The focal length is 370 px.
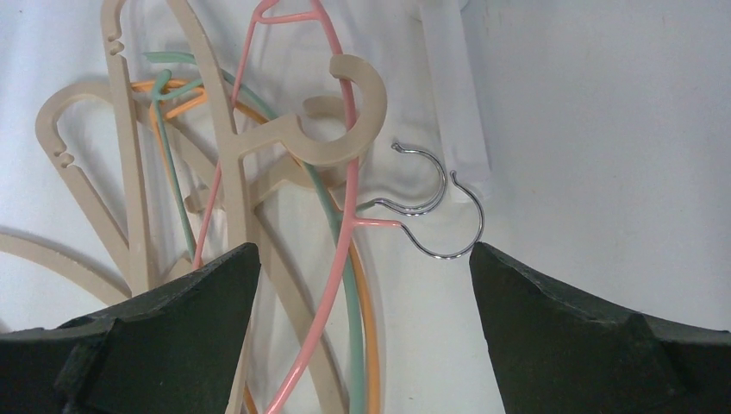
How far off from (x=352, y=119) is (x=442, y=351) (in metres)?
0.169

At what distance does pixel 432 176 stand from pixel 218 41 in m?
0.234

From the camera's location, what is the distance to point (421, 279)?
0.864 feet

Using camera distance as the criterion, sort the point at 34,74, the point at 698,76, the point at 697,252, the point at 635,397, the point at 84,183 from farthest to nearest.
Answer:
the point at 34,74 > the point at 84,183 > the point at 698,76 > the point at 697,252 > the point at 635,397

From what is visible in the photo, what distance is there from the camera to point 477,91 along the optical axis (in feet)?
0.928

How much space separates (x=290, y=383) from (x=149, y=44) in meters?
0.335

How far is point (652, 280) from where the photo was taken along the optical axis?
237 millimetres

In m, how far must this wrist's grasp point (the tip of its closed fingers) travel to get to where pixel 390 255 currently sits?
0.124

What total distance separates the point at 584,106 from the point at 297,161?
214mm

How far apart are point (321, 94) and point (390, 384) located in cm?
22.8

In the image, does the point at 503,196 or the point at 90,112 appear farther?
the point at 90,112

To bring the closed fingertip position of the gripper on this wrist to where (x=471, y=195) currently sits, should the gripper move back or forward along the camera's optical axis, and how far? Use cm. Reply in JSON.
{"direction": "forward", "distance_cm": 8.7}

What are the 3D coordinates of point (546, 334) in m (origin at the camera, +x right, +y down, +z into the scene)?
(0.042, 0.030, 0.086)

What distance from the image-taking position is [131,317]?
7.5 centimetres

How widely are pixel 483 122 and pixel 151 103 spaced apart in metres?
0.288

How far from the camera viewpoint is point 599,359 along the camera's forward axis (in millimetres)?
67

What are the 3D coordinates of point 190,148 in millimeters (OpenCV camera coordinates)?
(-150, -49, 312)

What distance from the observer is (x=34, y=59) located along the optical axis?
379 millimetres

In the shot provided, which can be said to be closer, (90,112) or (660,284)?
(660,284)

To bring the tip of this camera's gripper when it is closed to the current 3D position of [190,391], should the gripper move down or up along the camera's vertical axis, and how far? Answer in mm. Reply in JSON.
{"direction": "down", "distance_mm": 28}

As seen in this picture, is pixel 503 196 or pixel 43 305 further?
pixel 43 305

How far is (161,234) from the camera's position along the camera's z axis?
307mm

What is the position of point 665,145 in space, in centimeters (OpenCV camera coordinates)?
(20.3, -4.2, 25.1)

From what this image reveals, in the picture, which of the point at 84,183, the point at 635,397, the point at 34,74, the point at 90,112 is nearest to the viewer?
the point at 635,397

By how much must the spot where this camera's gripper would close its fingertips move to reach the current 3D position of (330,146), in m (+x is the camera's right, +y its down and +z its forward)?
(-0.023, -0.057, 0.093)

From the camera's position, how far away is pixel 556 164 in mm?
262

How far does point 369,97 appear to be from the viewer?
0.240 meters
